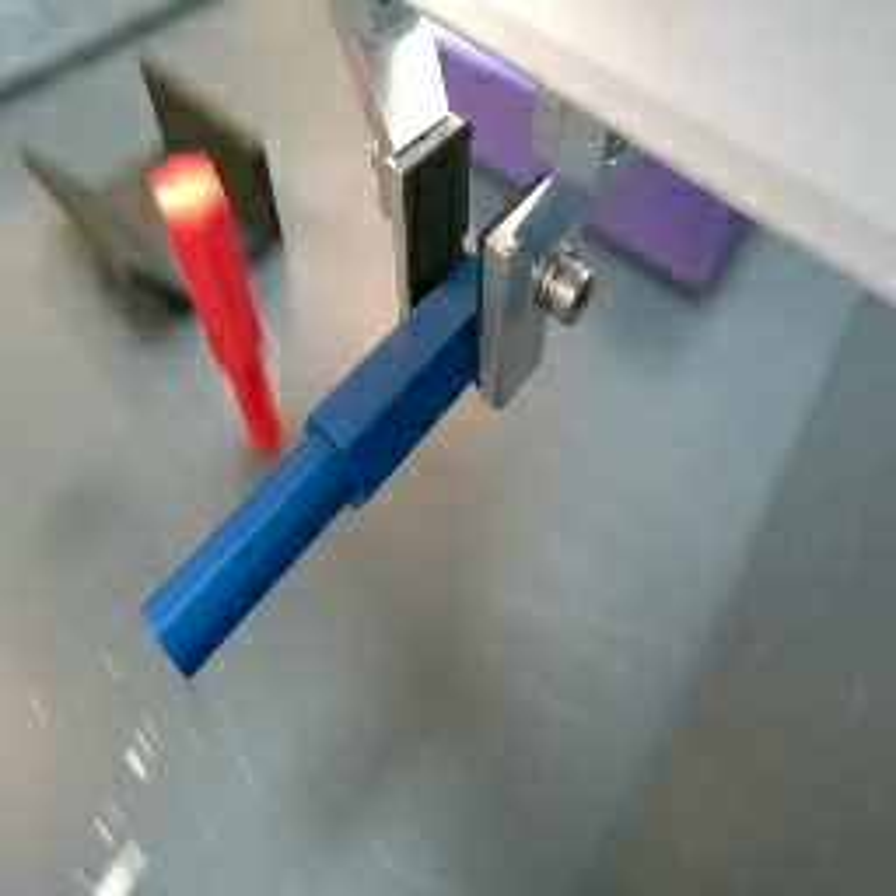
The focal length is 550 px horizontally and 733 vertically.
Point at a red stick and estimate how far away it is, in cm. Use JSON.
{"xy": [187, 190], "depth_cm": 17.8}
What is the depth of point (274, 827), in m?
0.182
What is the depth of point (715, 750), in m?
0.171
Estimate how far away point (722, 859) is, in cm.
14.8
